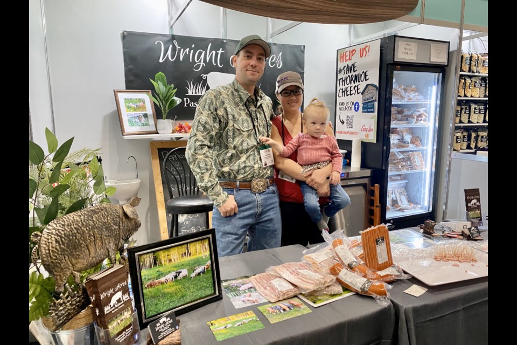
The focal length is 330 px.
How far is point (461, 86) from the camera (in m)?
4.414
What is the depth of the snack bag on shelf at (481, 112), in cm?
462.9
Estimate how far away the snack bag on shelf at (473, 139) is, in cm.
470.3
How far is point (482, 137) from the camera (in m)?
4.723
